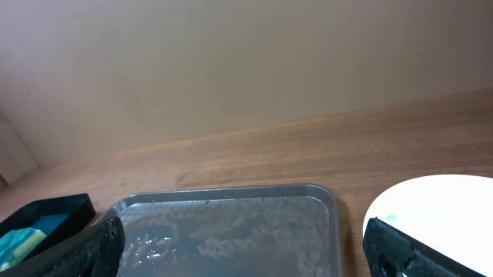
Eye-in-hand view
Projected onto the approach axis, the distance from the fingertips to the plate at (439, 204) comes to 15.5 cm.
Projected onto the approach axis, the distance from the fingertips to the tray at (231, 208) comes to 23.5 cm.
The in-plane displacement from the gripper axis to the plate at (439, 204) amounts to 22.1 cm right and 11.5 cm down.
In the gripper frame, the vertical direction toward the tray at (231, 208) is down.
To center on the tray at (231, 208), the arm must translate left.
